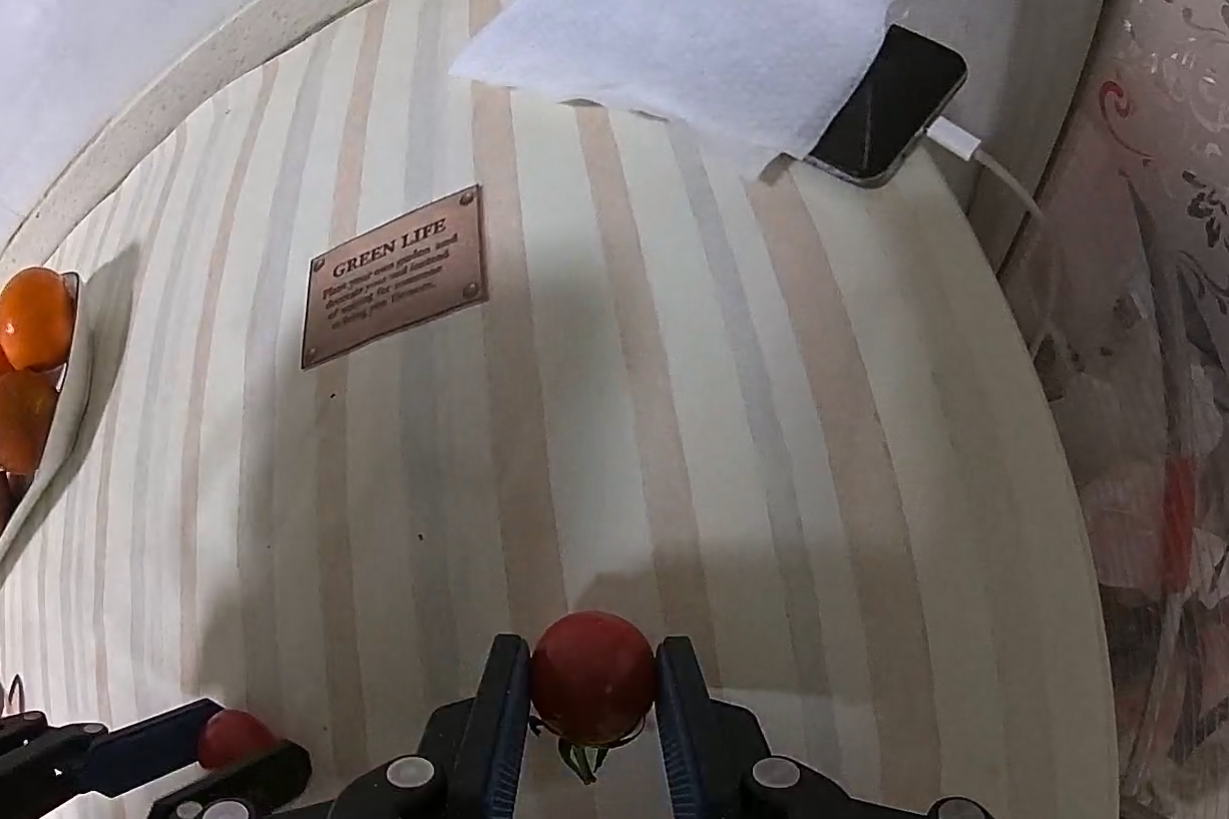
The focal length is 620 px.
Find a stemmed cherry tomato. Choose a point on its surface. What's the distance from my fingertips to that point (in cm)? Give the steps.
Where the fingertips would meet: pixel (596, 668), depth: about 12.9 cm
Stemmed cherry tomato: pixel (592, 676), depth: about 10.9 cm
Forward = object depth - fingertip depth = 10.9 - 12.9 = -2.0 cm
Right of the fingertips: about -0.1 cm
Down from the fingertips: about -0.4 cm
Total distance = sqrt(forward^2 + right^2 + down^2) = sqrt((-2.0)^2 + (-0.1)^2 + (-0.4)^2) = 2.0 cm
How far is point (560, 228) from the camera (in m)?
0.171
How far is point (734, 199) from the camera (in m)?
0.156
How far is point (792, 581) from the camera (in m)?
0.132
